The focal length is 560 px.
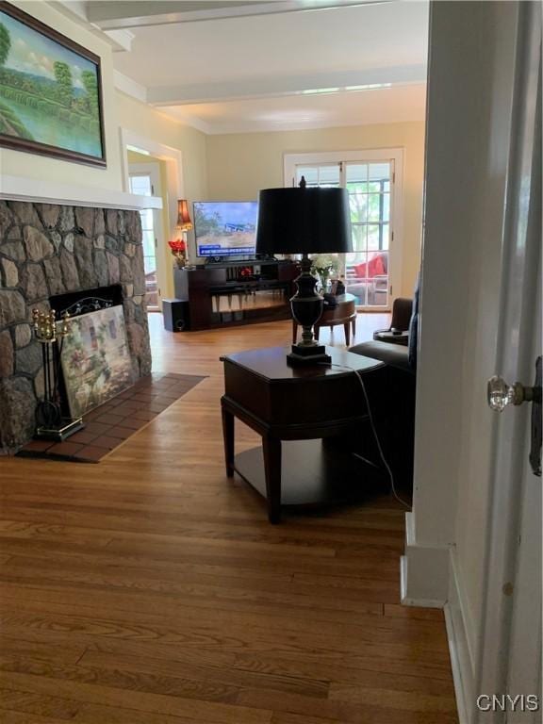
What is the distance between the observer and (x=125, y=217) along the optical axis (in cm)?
428

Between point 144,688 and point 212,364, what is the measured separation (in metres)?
3.60

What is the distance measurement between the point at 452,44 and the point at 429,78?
92mm

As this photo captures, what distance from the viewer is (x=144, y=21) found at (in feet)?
11.4

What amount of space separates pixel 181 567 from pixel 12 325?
174 centimetres

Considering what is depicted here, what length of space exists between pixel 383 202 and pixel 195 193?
2592mm

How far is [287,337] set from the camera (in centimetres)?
622

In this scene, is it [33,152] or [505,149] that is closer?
[505,149]

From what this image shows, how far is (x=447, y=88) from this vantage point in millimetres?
1453

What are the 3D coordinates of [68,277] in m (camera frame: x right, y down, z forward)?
(-1.28, -0.53, 3.52)

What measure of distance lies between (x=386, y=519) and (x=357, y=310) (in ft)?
19.6

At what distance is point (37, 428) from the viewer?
10.5 feet

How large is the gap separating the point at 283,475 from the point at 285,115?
6.08 meters

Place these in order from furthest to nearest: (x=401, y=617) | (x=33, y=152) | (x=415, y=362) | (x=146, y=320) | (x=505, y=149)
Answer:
(x=146, y=320) > (x=33, y=152) > (x=415, y=362) > (x=401, y=617) > (x=505, y=149)

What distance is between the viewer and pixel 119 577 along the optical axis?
1927 mm

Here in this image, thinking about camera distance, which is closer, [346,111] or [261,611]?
[261,611]

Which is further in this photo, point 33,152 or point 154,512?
point 33,152

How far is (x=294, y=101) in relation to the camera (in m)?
6.39

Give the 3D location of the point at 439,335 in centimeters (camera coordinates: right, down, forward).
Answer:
(48, -8, 159)

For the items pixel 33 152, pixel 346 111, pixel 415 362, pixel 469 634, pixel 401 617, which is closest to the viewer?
pixel 469 634

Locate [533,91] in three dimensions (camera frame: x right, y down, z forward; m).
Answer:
(0.36, -0.38, 0.78)

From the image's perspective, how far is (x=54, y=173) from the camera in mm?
3336

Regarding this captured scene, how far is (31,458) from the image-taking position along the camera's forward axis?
117 inches
